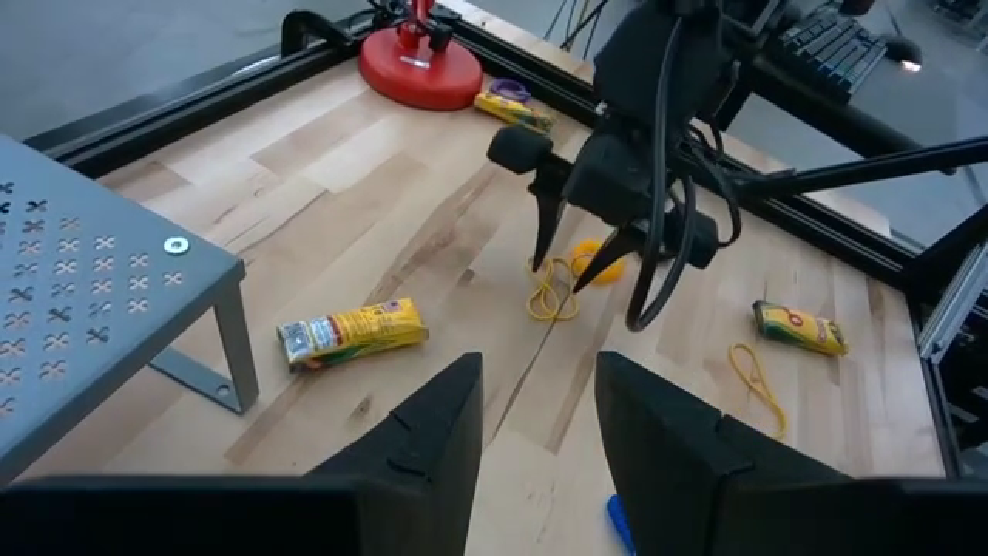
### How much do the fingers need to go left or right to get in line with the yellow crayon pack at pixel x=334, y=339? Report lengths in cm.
Left 11.8 cm.

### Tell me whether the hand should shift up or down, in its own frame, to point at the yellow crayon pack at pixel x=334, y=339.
Down.

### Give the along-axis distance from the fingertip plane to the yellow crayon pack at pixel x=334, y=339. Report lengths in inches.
7.7 in.

